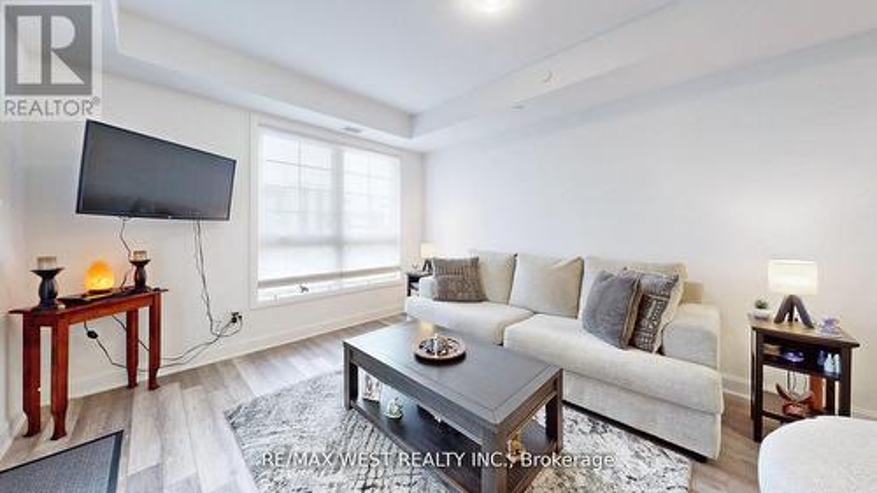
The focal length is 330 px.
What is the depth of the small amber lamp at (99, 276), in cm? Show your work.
Opposite edges: (99, 259), (99, 292)
Actual size ~ 21.3 cm
Size in the image = 292 - 259 = 33 px
Depth = focal length * actual size / size in the image = 330 * 21.3 / 33 = 213.0 cm
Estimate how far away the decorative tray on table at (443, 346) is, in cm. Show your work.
Opposite edges: (416, 345), (465, 355)
Actual size ~ 28.1 cm
Size in the image = sqrt((465 - 416)**2 + (355 - 345)**2) = 50 px
Depth = focal length * actual size / size in the image = 330 * 28.1 / 50 = 185.5 cm
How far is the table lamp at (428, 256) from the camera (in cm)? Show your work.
Opposite edges: (428, 242), (426, 273)
Actual size ~ 39.2 cm
Size in the image = sqrt((428 - 426)**2 + (273 - 242)**2) = 31 px
Depth = focal length * actual size / size in the image = 330 * 39.2 / 31 = 417.3 cm
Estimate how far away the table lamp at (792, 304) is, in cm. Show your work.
Opposite edges: (793, 259), (793, 322)
Actual size ~ 36.0 cm
Size in the image = 322 - 259 = 63 px
Depth = focal length * actual size / size in the image = 330 * 36.0 / 63 = 188.6 cm
